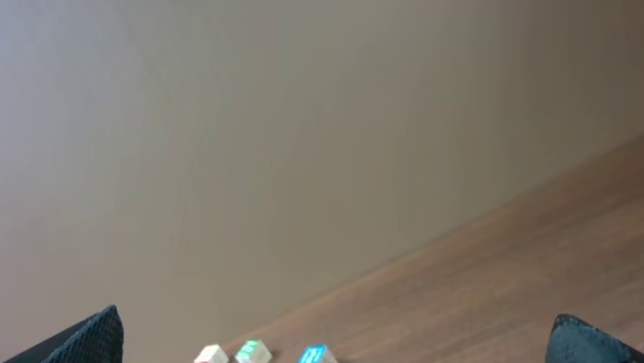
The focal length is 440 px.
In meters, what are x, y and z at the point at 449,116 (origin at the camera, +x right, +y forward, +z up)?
(0.175, 0.600, 0.090)

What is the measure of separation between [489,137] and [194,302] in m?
0.510

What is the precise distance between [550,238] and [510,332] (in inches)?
5.70

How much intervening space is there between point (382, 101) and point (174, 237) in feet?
1.213

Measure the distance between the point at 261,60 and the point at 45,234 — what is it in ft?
1.411

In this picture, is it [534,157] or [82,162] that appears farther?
[82,162]

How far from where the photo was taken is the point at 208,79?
0.606 metres

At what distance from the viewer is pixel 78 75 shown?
0.615 metres

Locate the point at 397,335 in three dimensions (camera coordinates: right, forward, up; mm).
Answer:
(85, 495, -172)

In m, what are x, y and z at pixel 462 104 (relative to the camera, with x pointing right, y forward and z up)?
(0.192, 0.594, 0.106)

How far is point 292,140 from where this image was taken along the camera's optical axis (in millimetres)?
622

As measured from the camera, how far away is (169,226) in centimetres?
67.1

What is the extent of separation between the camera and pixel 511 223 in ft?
1.873

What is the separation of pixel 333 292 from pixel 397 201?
0.169 m

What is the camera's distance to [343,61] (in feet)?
1.929

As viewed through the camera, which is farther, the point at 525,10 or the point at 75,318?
the point at 75,318

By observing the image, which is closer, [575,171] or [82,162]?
[575,171]

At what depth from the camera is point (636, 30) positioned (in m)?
0.554

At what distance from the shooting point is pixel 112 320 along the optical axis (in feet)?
0.304

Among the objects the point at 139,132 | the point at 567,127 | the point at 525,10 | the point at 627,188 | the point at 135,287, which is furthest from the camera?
the point at 135,287

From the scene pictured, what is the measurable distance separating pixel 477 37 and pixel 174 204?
1.598 feet

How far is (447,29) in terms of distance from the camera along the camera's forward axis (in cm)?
56.9

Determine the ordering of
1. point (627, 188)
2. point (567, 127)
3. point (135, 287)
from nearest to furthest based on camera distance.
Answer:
point (627, 188) < point (567, 127) < point (135, 287)
